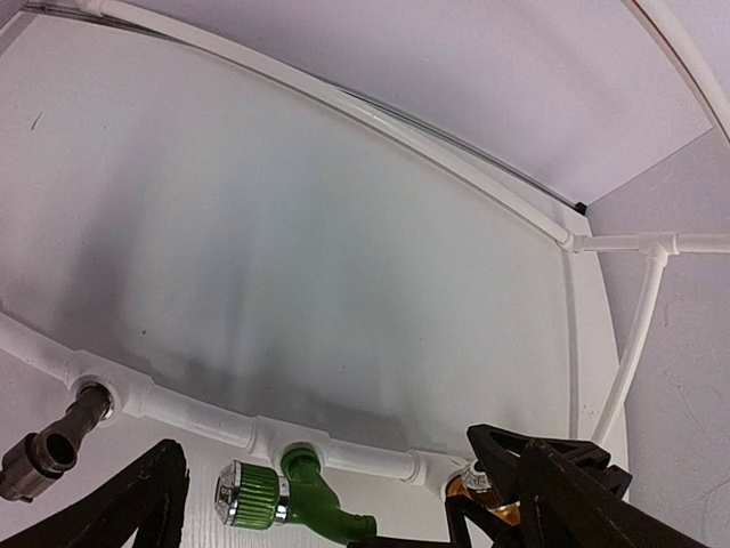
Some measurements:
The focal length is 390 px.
Relative to my fingers, the green faucet is on my left.
Ignoring sideways offset, the green faucet is ahead of the fingertips along the approach axis by 4 centimeters.
